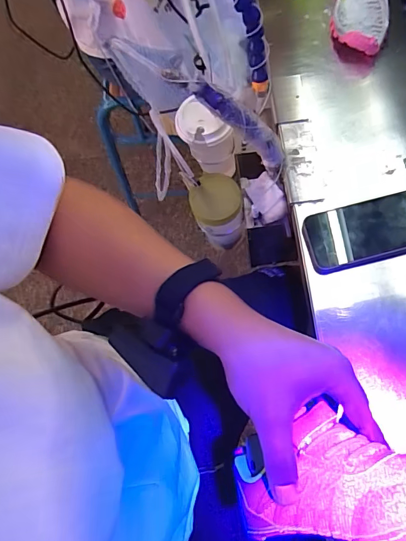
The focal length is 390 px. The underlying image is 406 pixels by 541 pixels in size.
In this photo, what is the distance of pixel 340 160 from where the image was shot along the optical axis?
0.527m

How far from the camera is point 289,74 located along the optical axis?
60.3 cm

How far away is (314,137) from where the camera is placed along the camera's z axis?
0.552 m

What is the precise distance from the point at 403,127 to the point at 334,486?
1.667ft

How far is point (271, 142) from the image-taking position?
499mm

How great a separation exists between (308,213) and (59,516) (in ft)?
1.332

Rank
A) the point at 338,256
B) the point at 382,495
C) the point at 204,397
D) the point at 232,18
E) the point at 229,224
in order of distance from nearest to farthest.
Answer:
the point at 382,495, the point at 338,256, the point at 204,397, the point at 229,224, the point at 232,18

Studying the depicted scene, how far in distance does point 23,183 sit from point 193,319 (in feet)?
0.514

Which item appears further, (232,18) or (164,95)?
(164,95)

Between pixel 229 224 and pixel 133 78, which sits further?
pixel 133 78

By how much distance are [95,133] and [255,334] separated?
1751mm

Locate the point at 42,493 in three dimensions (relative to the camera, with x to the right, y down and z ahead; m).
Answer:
(-0.095, 0.141, 0.271)

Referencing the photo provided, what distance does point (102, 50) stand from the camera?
850 mm

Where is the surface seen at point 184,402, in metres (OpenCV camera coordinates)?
(-0.015, 0.167, 0.509)

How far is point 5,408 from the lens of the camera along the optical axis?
26.4 centimetres

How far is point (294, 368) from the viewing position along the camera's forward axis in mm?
266

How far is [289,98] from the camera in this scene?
569 mm

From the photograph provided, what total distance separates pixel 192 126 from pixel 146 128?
482 millimetres

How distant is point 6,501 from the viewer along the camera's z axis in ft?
0.819

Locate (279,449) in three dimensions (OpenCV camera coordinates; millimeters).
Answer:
(55, 120, 257)

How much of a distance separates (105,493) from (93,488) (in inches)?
0.72

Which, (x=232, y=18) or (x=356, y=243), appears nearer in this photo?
(x=356, y=243)

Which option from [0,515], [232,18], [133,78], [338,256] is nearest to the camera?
[0,515]
